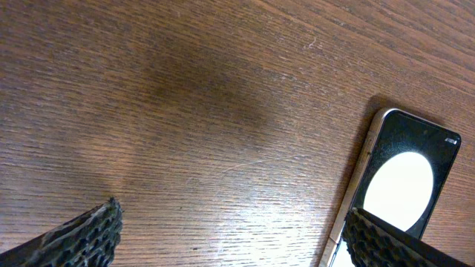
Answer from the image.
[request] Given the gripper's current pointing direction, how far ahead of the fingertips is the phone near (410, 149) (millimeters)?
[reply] 53 mm
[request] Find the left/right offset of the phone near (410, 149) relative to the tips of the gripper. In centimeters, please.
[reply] 10.3 cm right
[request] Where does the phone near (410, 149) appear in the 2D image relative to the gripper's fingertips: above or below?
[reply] above
